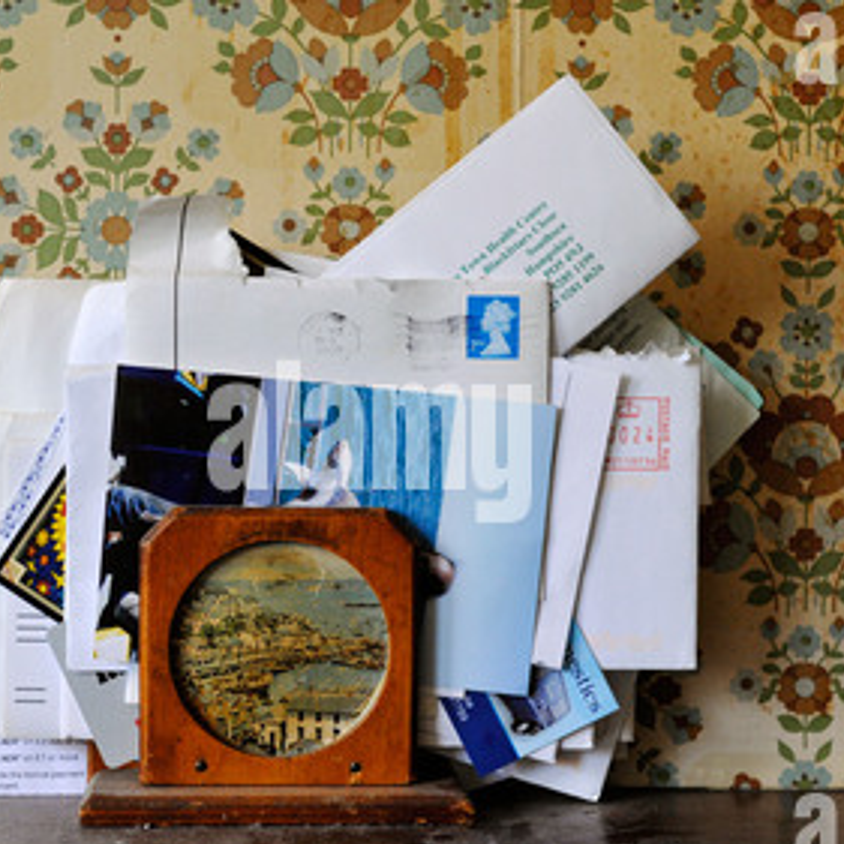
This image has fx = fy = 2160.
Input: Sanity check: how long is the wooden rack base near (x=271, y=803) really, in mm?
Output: 142 mm
